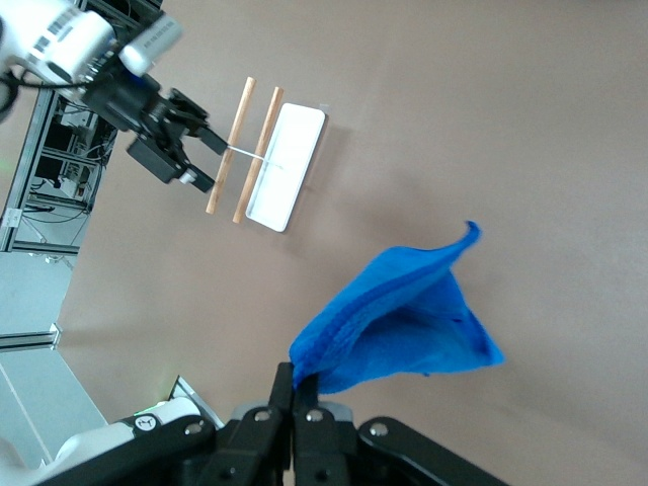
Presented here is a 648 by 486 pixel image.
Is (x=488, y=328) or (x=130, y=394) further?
(x=130, y=394)

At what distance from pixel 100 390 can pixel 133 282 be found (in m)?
0.31

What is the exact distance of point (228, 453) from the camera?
0.311ft

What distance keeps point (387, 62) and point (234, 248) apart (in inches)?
18.35

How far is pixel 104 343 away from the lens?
3.483 ft

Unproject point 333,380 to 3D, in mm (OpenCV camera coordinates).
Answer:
(3, 55, 158)

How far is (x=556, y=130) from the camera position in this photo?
20.48 inches

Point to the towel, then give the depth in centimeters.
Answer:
(405,324), 19.2 centimeters

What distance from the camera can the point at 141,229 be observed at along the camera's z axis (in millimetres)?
1020

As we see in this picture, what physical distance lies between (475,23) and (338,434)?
661 mm

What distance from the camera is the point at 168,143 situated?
0.49 metres

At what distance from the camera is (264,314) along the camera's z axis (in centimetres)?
76.4

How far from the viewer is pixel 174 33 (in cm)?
46.4

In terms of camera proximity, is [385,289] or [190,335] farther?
[190,335]

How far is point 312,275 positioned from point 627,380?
1.538 feet

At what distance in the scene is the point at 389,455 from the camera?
0.10m

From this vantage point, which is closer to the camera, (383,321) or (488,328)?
(383,321)

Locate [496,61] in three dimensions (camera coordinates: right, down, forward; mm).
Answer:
(250, -270, 572)
